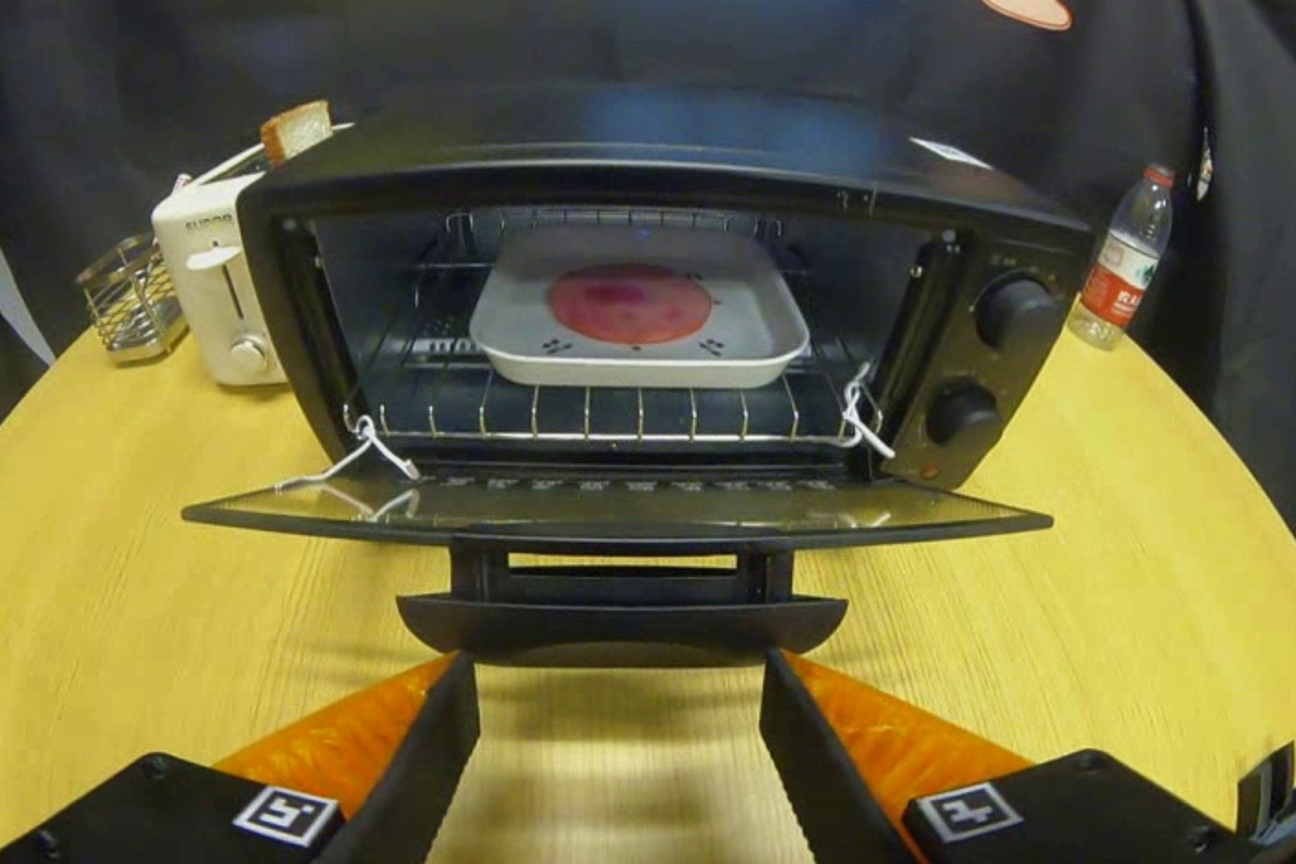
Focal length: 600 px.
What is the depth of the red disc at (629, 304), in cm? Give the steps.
True size ~ 7.8 cm
Edge pixels: (548, 304), (712, 304)
Size in pixels = 712 - 548 = 164 px
Distance from the camera = focal length * true size / size in pixels = 600 * 7.8 / 164 = 28.5 cm
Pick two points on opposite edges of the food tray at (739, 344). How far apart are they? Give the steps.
True size ~ 15.3 cm
Edge pixels: (479, 303), (799, 309)
Size in pixels = sqrt((799 - 479)**2 + (309 - 303)**2) = 320 px
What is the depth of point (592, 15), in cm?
48.1
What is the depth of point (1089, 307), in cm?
39.4
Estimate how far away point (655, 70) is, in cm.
53.4
